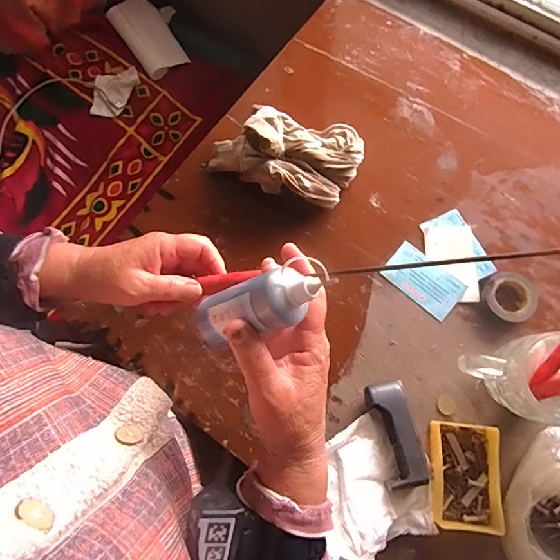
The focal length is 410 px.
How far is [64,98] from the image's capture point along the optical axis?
0.781 metres

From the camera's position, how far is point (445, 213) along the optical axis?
19.86 inches

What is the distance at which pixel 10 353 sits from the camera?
255mm

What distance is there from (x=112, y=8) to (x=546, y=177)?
85.6 centimetres

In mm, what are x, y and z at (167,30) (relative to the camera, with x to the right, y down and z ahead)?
(-233, -515, 823)

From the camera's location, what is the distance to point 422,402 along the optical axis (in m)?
0.449

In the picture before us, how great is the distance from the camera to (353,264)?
48.6 cm

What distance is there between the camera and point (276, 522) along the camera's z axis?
0.930ft

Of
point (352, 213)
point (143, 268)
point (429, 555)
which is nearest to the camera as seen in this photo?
point (143, 268)

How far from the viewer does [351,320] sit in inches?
18.46

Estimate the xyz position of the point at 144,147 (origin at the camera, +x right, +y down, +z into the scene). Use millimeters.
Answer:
(-261, -256, 780)

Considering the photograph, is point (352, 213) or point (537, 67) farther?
point (537, 67)

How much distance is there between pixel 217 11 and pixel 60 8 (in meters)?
0.304

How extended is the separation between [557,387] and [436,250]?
0.597 ft

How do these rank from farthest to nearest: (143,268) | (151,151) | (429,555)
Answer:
1. (151,151)
2. (429,555)
3. (143,268)

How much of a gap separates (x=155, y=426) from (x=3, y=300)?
16.2 cm

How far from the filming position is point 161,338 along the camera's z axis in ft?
1.530

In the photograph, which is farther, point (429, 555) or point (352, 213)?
point (352, 213)

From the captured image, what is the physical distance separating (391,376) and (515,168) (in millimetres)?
314

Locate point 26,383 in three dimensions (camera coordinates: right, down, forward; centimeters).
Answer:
(-15.1, 6.1, 24.9)

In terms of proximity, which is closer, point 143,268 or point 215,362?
point 143,268

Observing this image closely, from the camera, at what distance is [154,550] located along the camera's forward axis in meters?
0.244

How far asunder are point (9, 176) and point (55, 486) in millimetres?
732
